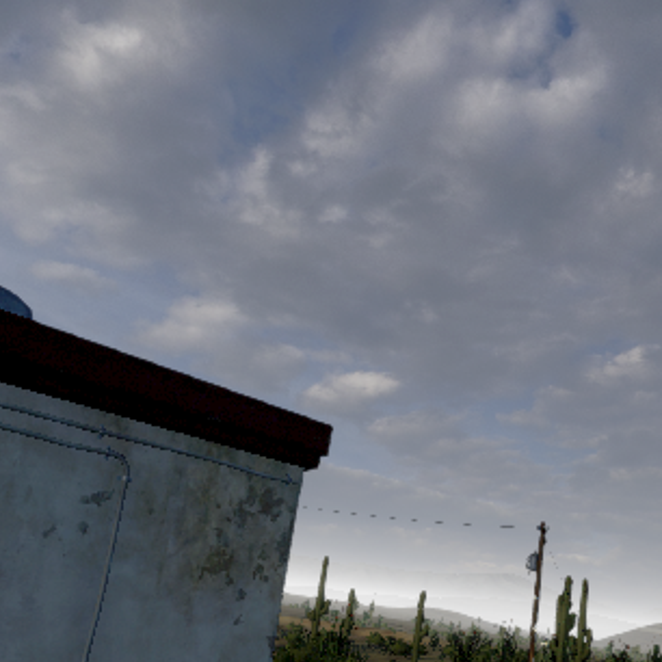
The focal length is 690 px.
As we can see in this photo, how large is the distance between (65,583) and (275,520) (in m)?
1.07

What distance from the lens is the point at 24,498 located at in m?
3.02

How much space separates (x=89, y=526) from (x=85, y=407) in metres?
0.52

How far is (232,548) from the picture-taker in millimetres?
3527

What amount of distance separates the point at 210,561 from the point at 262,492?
454mm

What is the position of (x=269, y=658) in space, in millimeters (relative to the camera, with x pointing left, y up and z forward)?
(331, -1749, 3513)

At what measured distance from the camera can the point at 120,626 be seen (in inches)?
123

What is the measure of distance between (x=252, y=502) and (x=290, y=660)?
83.8 ft

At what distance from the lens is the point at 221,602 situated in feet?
11.2

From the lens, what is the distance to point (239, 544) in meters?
3.56

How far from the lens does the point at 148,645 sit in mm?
3163

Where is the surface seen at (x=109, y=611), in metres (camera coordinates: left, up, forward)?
(0.97, -1.27, 3.10)

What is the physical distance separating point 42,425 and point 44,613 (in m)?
0.78

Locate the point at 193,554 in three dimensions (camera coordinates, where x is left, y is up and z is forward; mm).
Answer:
(656, -1117, 3394)

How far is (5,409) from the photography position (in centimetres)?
306

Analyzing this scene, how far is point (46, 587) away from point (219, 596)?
0.80 meters

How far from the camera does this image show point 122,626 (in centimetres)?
312

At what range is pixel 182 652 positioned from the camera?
325 cm
